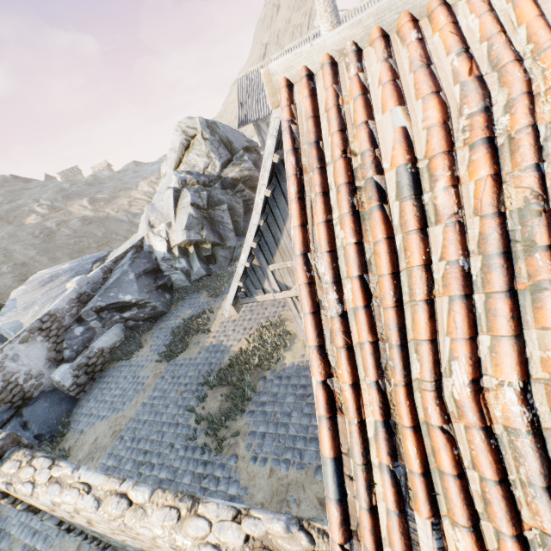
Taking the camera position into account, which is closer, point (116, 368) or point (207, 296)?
point (116, 368)

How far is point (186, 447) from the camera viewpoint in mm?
6793

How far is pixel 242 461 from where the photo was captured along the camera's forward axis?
235 inches

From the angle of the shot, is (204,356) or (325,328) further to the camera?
(204,356)

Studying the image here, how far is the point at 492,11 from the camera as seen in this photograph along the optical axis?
166cm

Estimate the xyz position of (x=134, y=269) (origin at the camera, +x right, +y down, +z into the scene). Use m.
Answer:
(-6.87, -0.32, 13.45)

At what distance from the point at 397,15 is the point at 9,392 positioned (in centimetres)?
1342

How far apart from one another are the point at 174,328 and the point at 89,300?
425cm

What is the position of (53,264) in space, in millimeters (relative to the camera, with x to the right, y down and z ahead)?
(-29145, -1415, 36219)

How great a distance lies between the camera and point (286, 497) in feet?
16.7

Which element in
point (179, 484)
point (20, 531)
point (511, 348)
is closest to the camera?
point (511, 348)

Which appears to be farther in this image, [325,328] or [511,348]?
[325,328]

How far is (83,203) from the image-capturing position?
57250 mm

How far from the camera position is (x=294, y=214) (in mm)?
2061

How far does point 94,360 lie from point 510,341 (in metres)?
13.2

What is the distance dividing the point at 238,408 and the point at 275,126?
6453 millimetres

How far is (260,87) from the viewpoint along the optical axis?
19.0m

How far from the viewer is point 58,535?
20.4 ft

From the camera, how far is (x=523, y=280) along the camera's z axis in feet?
4.69

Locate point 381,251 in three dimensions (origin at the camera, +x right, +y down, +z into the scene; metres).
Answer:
(0.67, -0.15, 1.74)

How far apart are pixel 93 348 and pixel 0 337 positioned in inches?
176

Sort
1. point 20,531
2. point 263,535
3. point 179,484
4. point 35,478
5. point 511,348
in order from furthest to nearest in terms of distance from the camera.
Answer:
1. point 20,531
2. point 179,484
3. point 35,478
4. point 263,535
5. point 511,348

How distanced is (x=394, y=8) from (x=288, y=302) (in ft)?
13.6
